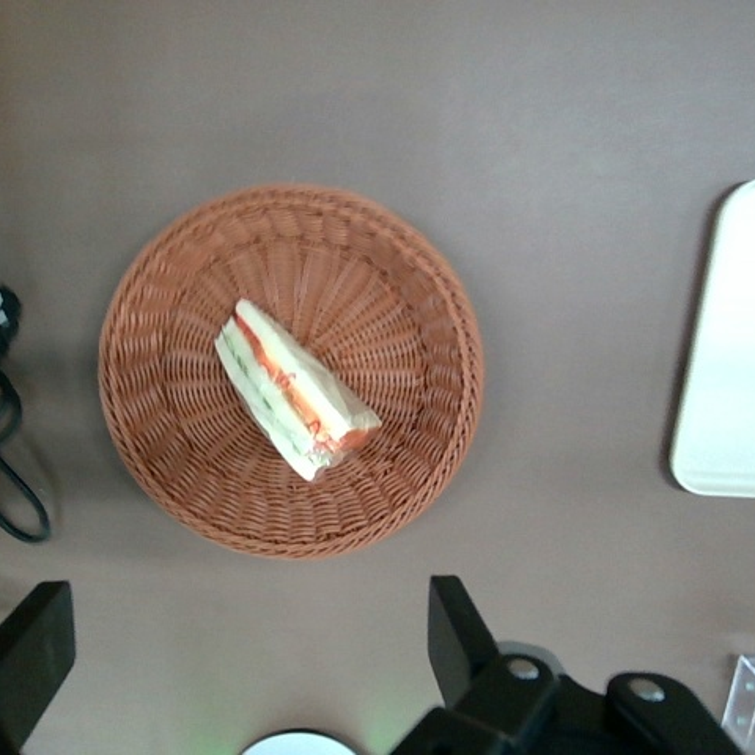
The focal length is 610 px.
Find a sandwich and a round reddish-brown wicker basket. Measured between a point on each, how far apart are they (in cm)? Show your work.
Sandwich: at (294, 390), depth ≈ 42.3 cm
Round reddish-brown wicker basket: at (161, 458), depth ≈ 49.9 cm
Difference across the image ≈ 12.7 cm
Depth difference = 49.9 - 42.3 = 7.6 cm
Distance = √(difference across the image² + depth difference²) = √(12.7² + 7.6²) = 14.8 cm
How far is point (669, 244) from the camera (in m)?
0.488
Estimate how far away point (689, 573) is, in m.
0.560
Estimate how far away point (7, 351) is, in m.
0.509
